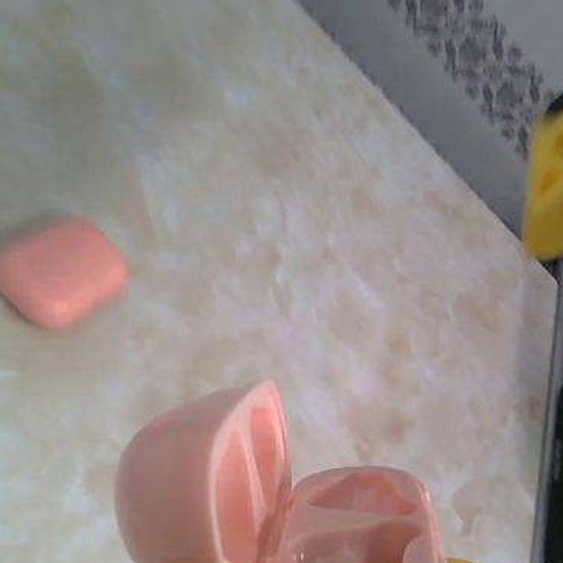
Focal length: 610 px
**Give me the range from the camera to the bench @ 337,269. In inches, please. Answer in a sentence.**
In camera coordinates, the bench @ 337,269 has a depth of 17.8 in.

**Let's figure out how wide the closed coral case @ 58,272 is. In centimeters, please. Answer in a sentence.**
The estimated width of the closed coral case @ 58,272 is 5.6 cm.

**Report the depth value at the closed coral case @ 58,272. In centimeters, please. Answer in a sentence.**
The closed coral case @ 58,272 has a depth from the camera of 28.4 cm.

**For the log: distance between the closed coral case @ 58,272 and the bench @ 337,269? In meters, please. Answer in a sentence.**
The closed coral case @ 58,272 and the bench @ 337,269 are 0.211 m apart.

